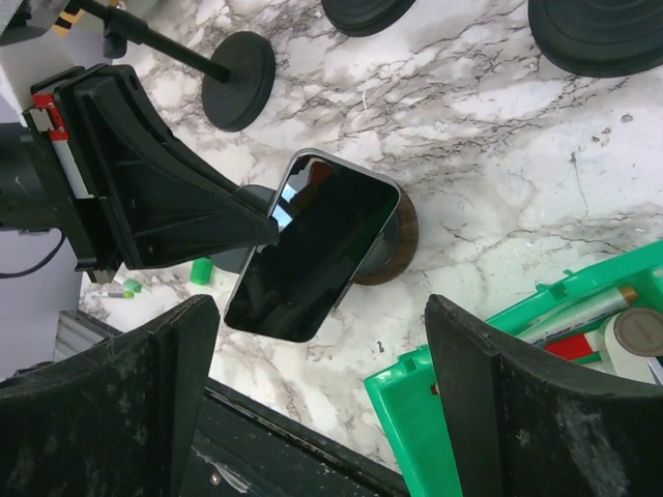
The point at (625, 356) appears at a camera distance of 21.0 centimeters.
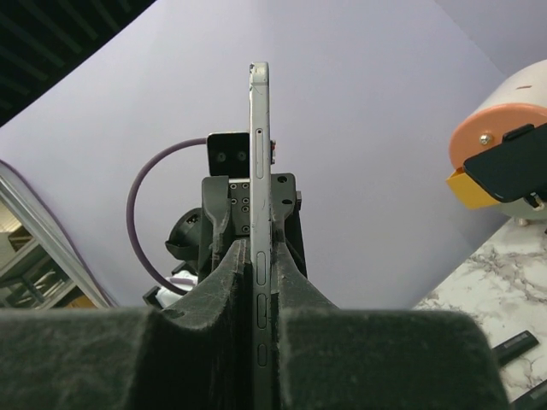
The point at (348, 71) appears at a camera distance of 78.5 centimeters.
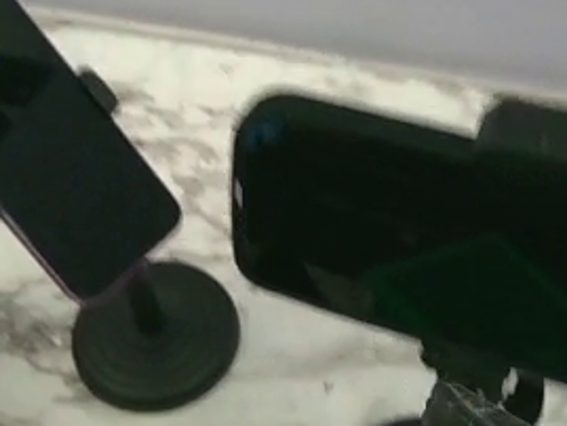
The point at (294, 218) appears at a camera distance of 24.4 centimeters.
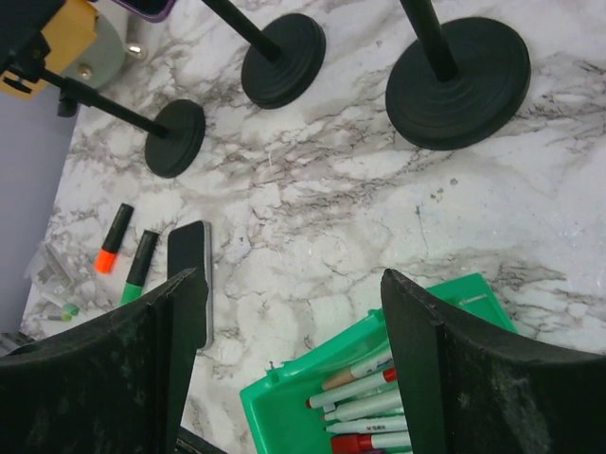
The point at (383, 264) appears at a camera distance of 31.1 centimeters.
